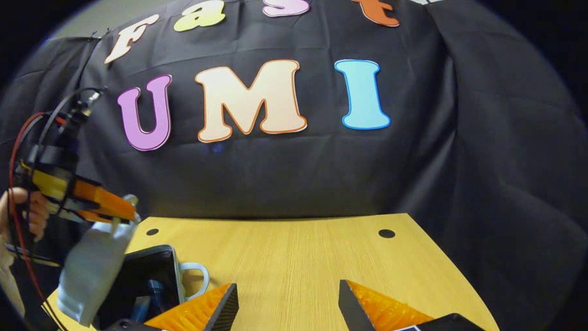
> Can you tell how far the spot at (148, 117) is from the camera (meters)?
0.630 m
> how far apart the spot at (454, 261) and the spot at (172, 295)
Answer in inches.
40.8 in
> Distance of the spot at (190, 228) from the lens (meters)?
0.669 m
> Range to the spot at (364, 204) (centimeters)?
69.5 cm
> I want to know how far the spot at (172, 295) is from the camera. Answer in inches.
12.0 in
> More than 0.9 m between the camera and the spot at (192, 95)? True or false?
false
